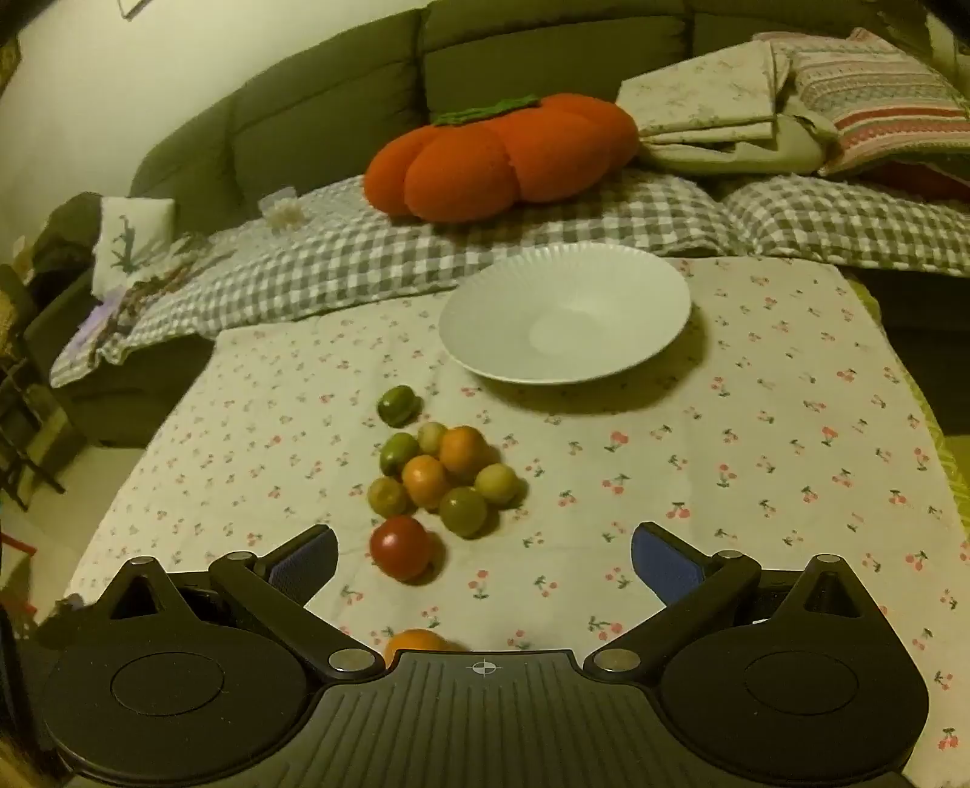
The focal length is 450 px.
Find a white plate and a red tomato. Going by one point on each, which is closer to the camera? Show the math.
White plate: pixel (561, 313), depth ≈ 41.1 cm
Red tomato: pixel (399, 543), depth ≈ 25.5 cm
Comparison: 25.5 < 41.1
Closer to the camera: red tomato
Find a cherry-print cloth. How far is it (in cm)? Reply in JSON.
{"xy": [776, 436], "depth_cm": 26.0}
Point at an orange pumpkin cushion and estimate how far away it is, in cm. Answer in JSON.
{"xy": [547, 151], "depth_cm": 41.5}
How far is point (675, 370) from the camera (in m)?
0.327
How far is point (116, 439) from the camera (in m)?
1.054
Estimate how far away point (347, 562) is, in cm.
28.2
